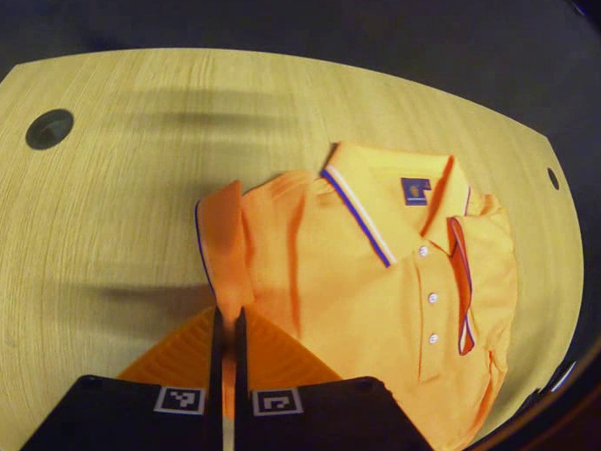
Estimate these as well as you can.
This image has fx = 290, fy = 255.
[request] How much distance separates the camera from the wooden table at column 80, row 225, in centimetres? Just the number.
[reply] 16.0
[request] Need to know the nearer one: the spot at column 154, row 47 or the spot at column 258, row 1.
[reply] spot at column 258, row 1
[request] From the camera's point of view, which is nearer: the orange polo shirt at column 369, row 288 or the spot at column 452, row 169?
[reply] orange polo shirt at column 369, row 288
